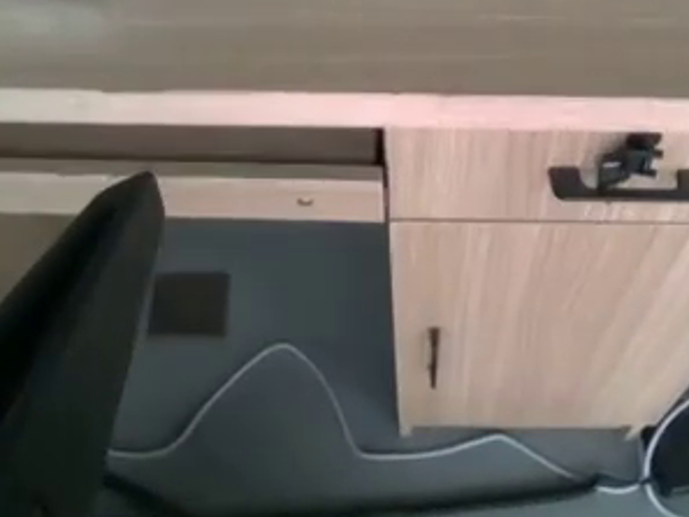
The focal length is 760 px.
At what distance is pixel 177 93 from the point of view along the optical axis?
0.383m

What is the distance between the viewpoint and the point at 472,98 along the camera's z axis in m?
0.370

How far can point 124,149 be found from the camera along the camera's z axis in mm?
467

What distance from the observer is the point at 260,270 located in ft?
3.232

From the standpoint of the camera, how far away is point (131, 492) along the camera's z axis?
0.914 m
